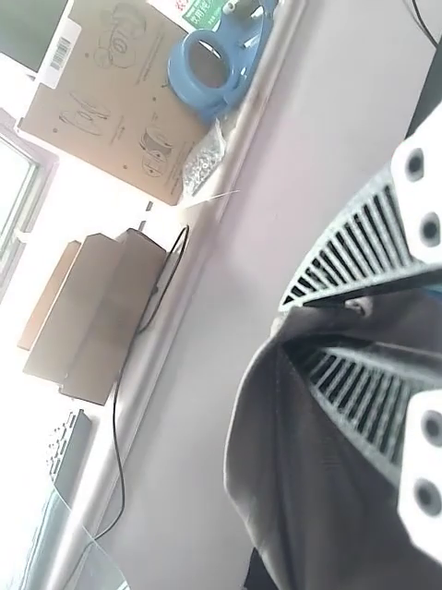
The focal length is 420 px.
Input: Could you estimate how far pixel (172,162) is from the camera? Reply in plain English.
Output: Close to 0.542 metres.
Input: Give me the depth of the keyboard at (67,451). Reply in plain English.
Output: Roughly 0.503 metres.
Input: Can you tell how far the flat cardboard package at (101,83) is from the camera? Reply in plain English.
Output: Its depth is about 0.485 metres.
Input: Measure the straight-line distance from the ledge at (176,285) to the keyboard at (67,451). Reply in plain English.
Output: Roughly 0.237 metres in a straight line.
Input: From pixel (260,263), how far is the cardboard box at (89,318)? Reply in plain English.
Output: Estimated: 0.221 metres.
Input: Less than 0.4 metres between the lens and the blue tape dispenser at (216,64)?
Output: Nope
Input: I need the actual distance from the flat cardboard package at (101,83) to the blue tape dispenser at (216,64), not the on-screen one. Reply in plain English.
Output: The distance is about 0.155 metres.
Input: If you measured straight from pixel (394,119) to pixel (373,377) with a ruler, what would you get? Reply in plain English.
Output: approx 0.619 metres
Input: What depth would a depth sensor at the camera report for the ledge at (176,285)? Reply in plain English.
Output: 0.489 metres or so.
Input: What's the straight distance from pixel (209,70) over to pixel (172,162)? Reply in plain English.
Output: They're about 0.130 metres apart.
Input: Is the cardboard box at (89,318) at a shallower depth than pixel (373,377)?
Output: Nope
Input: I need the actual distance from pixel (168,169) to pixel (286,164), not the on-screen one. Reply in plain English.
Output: Around 0.154 metres, point to point.
